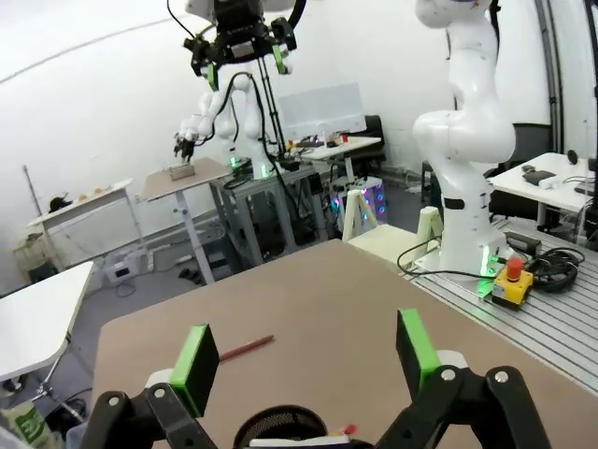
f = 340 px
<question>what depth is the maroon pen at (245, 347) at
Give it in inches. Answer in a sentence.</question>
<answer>The camera is separated from the maroon pen at (245, 347) by 20.3 in.</answer>
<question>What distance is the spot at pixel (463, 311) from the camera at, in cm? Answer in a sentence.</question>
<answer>From the viewpoint of this photo, the spot at pixel (463, 311) is 68.2 cm away.</answer>
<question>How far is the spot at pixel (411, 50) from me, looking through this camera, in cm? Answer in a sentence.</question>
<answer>In camera coordinates, the spot at pixel (411, 50) has a depth of 305.3 cm.</answer>
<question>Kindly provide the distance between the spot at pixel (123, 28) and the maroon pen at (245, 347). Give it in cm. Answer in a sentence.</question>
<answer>Measured in 3D, the distance from the spot at pixel (123, 28) to the maroon pen at (245, 347) is 416.3 cm.</answer>
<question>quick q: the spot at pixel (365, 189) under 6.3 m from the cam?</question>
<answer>yes</answer>
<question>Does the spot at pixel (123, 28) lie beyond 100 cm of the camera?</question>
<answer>yes</answer>
